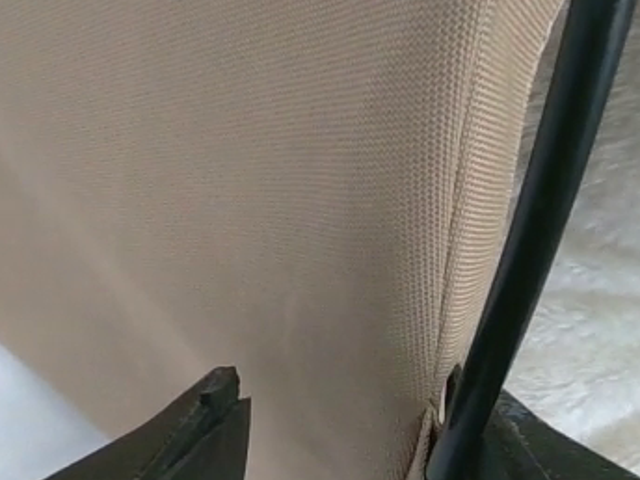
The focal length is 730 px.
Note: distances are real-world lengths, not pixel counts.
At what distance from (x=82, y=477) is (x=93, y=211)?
11.9cm

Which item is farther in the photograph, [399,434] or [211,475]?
[399,434]

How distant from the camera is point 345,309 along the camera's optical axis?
0.14 meters

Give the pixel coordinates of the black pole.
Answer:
(573, 121)

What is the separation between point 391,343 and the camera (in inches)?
5.44

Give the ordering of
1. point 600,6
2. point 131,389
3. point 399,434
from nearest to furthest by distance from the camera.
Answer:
point 600,6
point 399,434
point 131,389

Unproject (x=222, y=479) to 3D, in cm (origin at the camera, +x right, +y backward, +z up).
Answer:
(-1.7, -12.0, -4.0)

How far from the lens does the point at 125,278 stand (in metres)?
0.21

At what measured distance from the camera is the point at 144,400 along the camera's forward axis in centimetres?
24.6

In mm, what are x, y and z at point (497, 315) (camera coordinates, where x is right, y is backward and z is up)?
(26, -107, -11)

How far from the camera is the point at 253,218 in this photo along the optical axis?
15.3 centimetres

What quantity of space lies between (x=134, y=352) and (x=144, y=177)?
76 millimetres

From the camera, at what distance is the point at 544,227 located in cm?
9.7

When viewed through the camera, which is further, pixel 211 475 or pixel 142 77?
pixel 142 77

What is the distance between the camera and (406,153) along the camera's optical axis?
115mm

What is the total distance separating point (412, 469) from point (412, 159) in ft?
0.22

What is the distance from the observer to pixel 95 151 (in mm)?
182

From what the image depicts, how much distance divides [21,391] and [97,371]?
0.05 m
